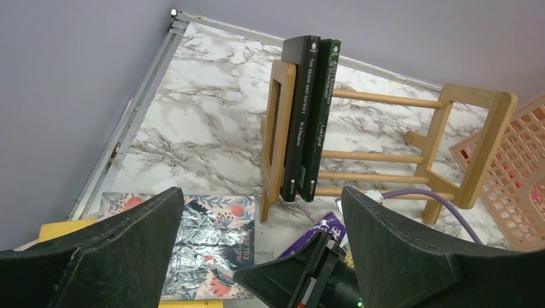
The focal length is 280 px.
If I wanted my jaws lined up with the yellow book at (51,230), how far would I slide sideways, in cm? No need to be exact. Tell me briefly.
Close to 28 cm left.
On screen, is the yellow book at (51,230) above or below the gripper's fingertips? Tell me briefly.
The yellow book at (51,230) appears below the gripper's fingertips in the image.
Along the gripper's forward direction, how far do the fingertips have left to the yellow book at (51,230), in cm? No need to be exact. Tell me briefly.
Estimated 8 cm.
